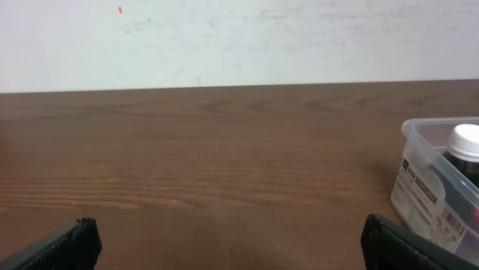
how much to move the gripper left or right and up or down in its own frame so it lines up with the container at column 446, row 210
7.4 in to the right and 3.5 in down
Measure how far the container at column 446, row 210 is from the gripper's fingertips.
9.2 in
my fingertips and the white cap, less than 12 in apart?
yes
